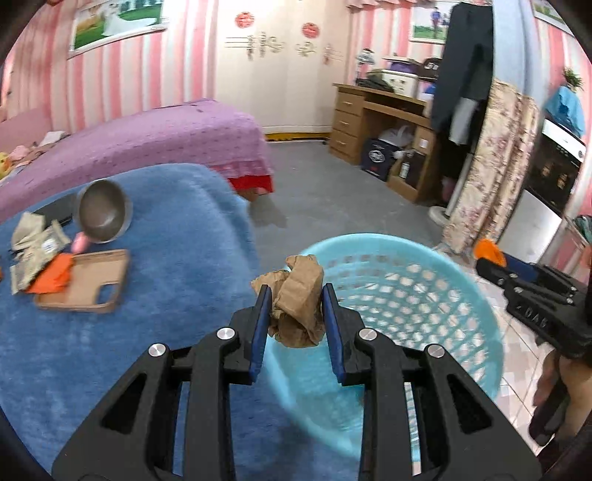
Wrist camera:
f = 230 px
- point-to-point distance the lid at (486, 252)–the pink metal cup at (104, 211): 17.9 inches
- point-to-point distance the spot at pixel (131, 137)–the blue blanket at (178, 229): 35.2 inches
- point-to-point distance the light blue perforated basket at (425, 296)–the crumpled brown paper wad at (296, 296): 9.8 inches
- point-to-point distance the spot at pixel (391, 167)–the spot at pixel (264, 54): 67.2 inches
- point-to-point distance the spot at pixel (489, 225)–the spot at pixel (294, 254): 40.2 inches
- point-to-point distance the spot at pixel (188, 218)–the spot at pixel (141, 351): 7.0 inches
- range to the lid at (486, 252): 6.4 inches
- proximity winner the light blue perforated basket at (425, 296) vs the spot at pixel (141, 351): The spot at pixel (141, 351)
